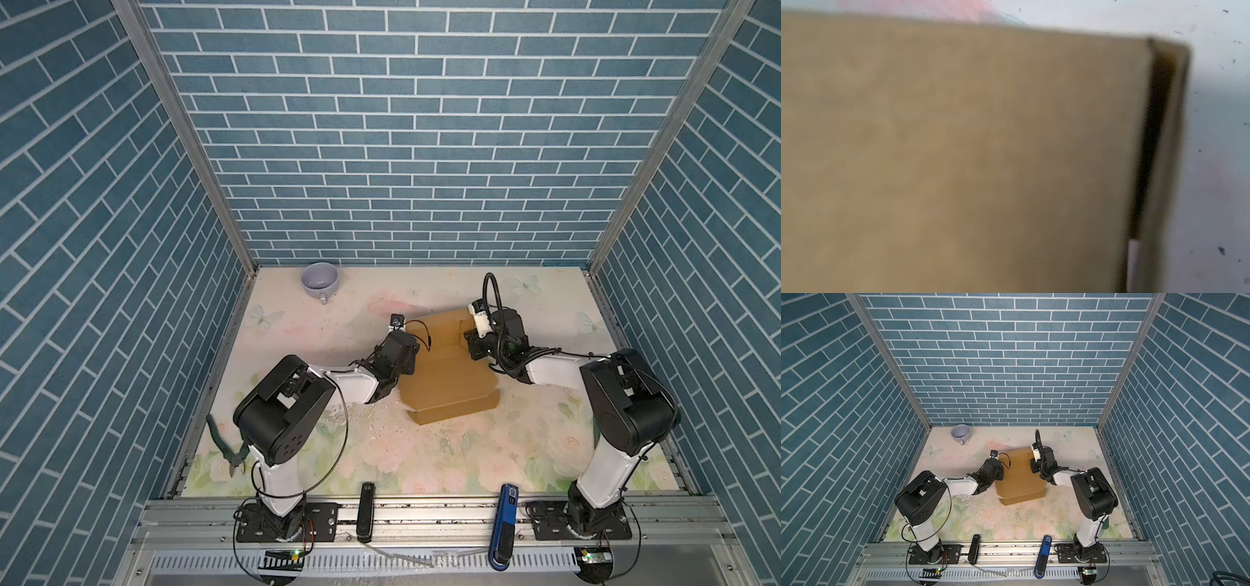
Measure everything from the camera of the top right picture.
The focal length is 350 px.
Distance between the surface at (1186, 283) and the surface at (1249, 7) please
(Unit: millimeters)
174mm
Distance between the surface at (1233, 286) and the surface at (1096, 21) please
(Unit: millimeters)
171mm
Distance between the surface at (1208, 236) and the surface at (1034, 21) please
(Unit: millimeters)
172mm
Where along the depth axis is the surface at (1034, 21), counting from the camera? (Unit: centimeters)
24.5cm
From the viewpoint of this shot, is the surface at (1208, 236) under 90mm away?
no
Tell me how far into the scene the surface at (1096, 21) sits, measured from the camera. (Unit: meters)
0.231m
